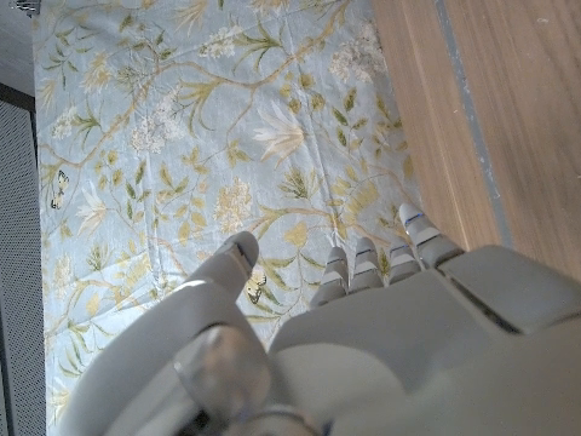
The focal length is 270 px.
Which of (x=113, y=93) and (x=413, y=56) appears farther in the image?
(x=113, y=93)

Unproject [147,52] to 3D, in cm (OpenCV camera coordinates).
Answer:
(-31.5, -34.1, 66.1)

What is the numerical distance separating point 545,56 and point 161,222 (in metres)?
0.56

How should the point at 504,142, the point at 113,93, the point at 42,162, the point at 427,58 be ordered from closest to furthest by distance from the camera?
the point at 504,142, the point at 427,58, the point at 113,93, the point at 42,162

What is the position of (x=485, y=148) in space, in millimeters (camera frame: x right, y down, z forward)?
(174, -57, 222)

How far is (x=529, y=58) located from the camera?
6.03 inches

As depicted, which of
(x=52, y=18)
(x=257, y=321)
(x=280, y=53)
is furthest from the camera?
(x=52, y=18)

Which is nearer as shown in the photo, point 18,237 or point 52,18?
point 52,18

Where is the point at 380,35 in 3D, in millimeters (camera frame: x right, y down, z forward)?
(176, -320, 508)

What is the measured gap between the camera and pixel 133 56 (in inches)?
26.42

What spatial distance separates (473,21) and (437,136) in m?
0.14

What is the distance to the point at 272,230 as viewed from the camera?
1.590 feet

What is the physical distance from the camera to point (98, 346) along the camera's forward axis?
561mm

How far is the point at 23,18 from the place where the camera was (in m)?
1.15

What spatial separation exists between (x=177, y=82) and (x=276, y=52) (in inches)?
8.62

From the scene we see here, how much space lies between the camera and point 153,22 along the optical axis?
68.3 cm

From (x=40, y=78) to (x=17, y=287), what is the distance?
2.846ft

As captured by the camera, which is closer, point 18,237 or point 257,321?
point 257,321

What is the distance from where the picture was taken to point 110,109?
2.156 ft

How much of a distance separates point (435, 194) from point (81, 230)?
704 millimetres

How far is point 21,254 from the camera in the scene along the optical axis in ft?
4.19

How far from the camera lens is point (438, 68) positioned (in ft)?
0.93

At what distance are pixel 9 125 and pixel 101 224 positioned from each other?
1210 millimetres
